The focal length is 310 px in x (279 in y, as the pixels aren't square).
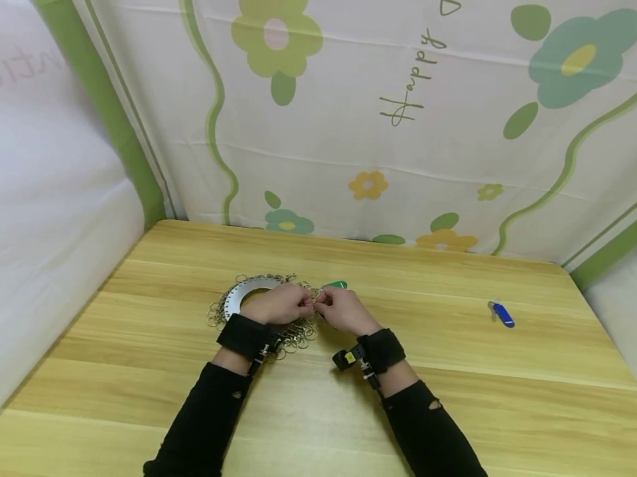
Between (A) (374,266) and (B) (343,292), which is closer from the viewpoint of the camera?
(B) (343,292)

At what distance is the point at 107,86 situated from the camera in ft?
1.669

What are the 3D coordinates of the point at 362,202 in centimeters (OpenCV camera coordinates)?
(9.6, -8.6, 66.1)

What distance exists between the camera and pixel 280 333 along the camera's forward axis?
0.539 meters

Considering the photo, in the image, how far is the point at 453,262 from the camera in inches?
27.92

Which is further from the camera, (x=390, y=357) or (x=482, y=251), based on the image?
(x=482, y=251)

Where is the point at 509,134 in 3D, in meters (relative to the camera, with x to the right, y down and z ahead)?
(0.313, -0.189, 0.497)

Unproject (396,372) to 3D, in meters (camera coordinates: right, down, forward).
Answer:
(0.108, 0.206, 0.422)

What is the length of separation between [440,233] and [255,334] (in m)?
0.485

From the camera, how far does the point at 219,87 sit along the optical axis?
50.3 centimetres

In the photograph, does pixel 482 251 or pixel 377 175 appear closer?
pixel 377 175

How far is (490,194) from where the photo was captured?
0.596 meters

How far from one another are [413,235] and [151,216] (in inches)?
24.08

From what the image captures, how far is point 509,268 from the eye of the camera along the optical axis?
703 mm

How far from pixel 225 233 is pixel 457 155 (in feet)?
1.741

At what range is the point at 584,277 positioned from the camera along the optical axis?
692mm

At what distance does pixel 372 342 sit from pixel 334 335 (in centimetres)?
13.9

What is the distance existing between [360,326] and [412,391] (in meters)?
0.117

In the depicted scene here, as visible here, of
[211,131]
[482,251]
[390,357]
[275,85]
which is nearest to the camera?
[390,357]

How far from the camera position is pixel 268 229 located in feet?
2.483

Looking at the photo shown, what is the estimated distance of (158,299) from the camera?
1.953 feet

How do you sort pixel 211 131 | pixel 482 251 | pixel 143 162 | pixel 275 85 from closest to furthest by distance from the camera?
pixel 275 85 → pixel 211 131 → pixel 143 162 → pixel 482 251

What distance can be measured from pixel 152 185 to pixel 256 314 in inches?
17.42
